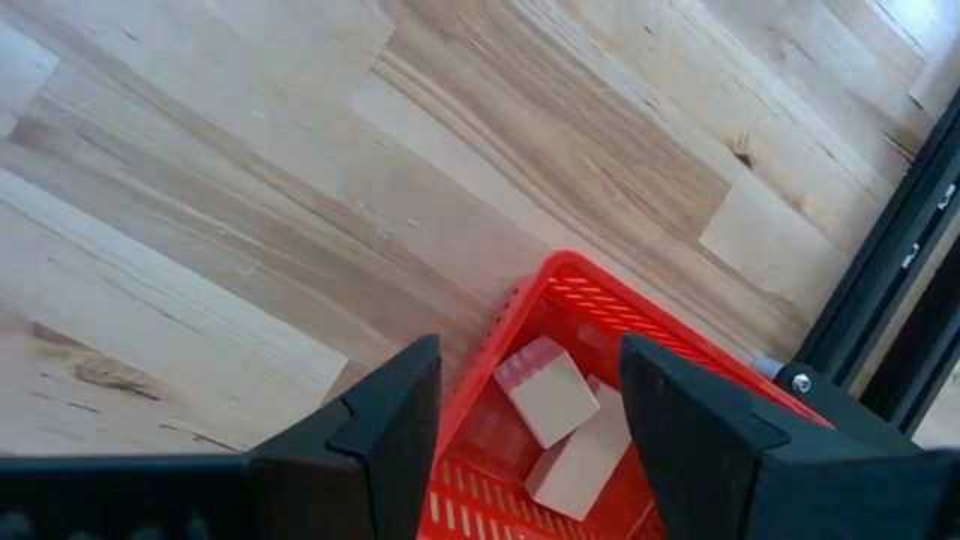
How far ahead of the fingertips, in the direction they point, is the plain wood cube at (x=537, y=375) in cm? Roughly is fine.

7 centimeters.

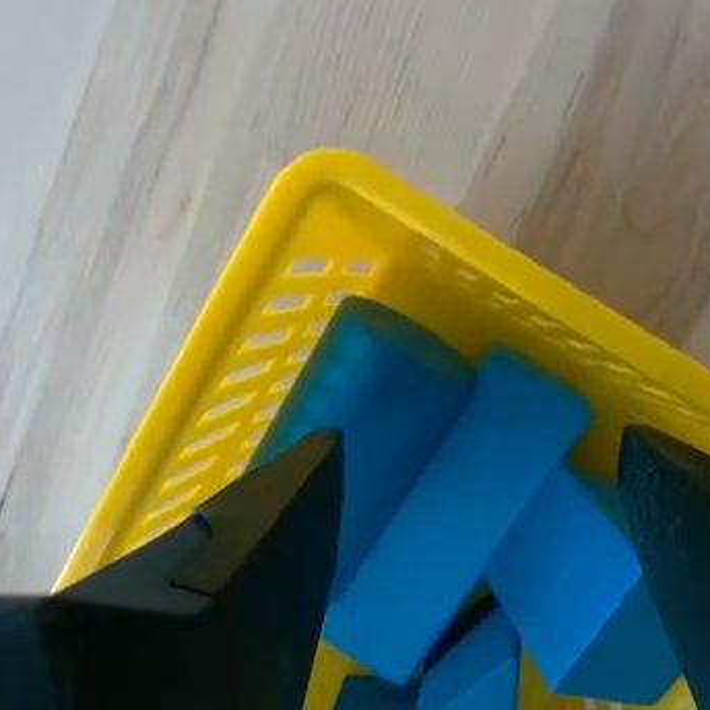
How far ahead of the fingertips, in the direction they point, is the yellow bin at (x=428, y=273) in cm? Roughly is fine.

4 centimeters.

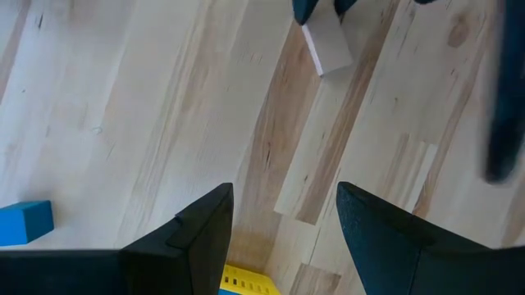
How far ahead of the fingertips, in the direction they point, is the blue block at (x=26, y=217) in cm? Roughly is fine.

9 centimeters.

